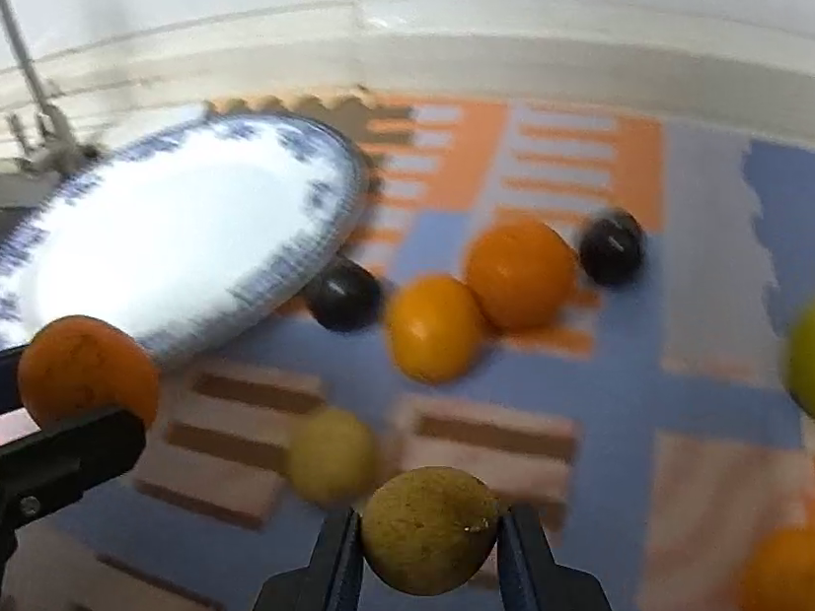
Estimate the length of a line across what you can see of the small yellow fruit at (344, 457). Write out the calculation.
Actual span ≈ 2.8 cm
Opposite edges: (285, 457), (381, 457)
Span in the image = 381 − 285 = 96 px
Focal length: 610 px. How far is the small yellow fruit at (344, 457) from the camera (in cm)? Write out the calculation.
Distance from the camera = focal length × actual span ÷ span in the image = 610 × 2.8 ÷ 96 = 17.8 cm
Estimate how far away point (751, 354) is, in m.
0.20
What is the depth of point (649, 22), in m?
0.30
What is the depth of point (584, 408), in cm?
19.4
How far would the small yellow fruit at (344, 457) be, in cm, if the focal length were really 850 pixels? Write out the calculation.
Distance from the camera = focal length × actual span ÷ span in the image = 850 × 2.8 ÷ 96 = 24.8 cm
